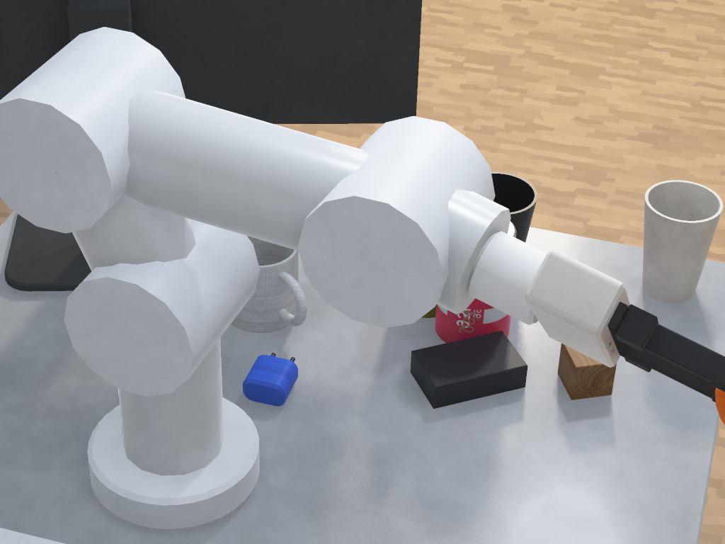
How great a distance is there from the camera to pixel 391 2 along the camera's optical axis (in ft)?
4.72

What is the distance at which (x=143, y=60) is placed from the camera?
113.3cm

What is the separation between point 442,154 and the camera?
3.637 feet

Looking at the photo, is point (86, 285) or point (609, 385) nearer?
point (86, 285)

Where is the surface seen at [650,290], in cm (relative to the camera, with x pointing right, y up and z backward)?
(28.7, -1.9, -152.9)

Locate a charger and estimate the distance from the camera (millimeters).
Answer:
(270, 380), 1374 millimeters

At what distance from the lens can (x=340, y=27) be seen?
1451mm

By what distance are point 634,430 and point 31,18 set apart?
671 millimetres

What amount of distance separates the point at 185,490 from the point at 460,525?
228 mm

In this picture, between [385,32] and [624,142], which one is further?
[624,142]

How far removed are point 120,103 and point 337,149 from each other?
15.9 centimetres

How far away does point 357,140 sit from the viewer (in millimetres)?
2964

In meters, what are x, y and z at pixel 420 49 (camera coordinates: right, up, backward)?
(0.125, 0.475, -3.275)

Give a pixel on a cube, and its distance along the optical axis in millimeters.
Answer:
(584, 375), 1386 millimeters

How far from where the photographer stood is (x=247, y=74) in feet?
4.84

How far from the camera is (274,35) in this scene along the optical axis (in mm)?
1452

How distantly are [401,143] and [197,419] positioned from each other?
29.4 centimetres

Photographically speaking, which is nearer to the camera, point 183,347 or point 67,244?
point 183,347

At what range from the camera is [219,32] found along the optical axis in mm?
1448
